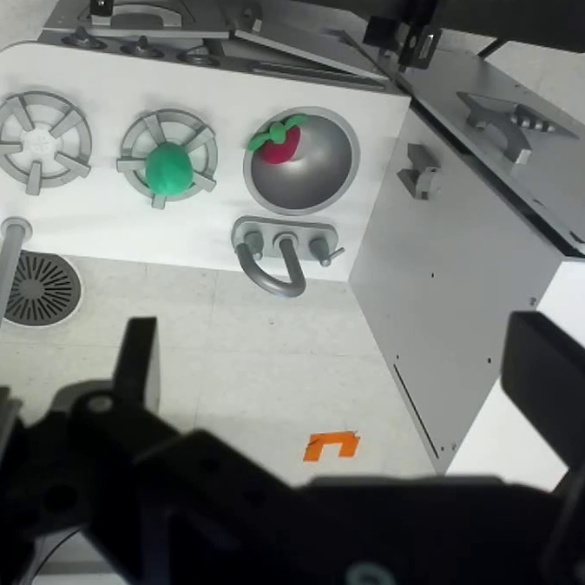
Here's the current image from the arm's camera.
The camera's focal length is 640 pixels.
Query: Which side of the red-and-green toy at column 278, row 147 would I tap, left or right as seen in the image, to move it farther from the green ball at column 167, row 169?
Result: left
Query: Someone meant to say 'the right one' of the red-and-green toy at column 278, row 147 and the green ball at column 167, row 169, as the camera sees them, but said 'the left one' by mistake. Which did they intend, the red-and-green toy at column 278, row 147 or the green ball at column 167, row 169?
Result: the red-and-green toy
